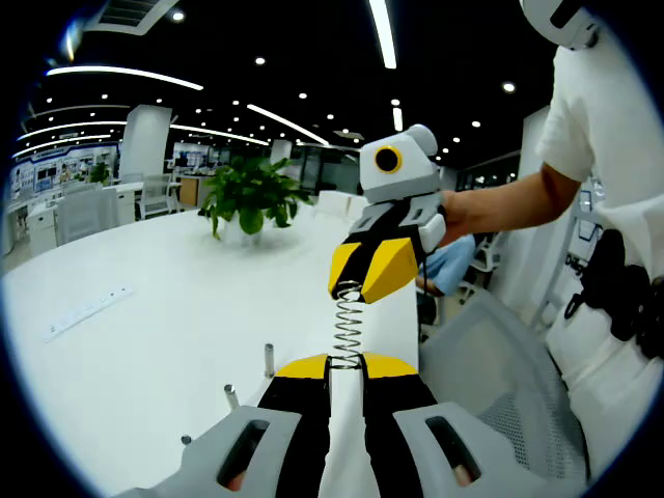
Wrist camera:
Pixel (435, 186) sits 7.5 inches from the camera.
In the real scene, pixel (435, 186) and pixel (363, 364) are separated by 6.8 inches, point to point.
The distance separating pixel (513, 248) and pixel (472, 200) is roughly 104.1 inches.
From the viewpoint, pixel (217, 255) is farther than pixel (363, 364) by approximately 19.4 inches.
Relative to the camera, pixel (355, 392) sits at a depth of 10.4 inches.
